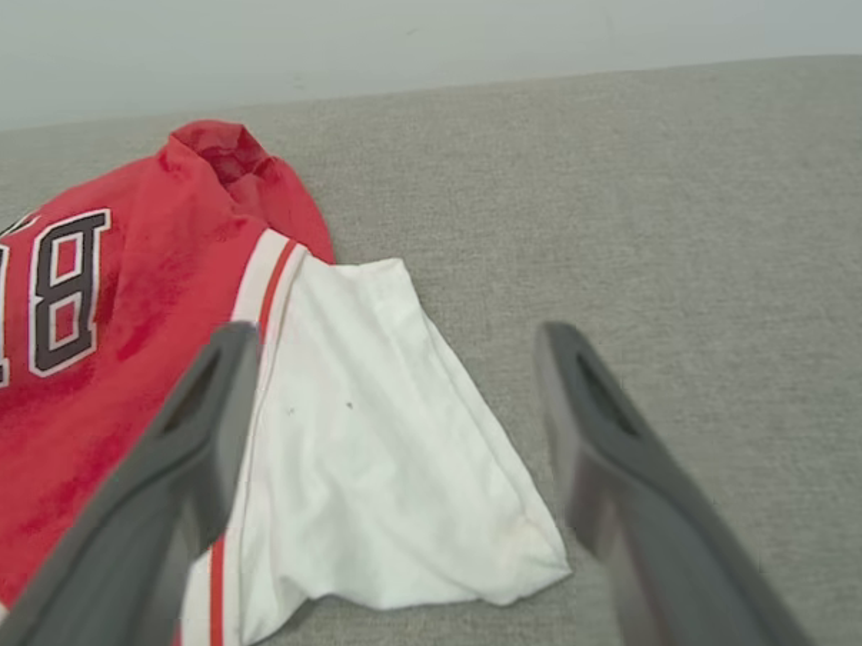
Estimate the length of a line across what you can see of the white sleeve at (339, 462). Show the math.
Actual size ≈ 12.8 cm
Edges: (292, 256), (373, 607)
Size in the image = √((373 - 292)² + (607 - 256)²) = 360 px
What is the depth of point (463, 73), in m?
0.612
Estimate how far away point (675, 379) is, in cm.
24.8
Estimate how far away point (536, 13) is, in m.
0.579
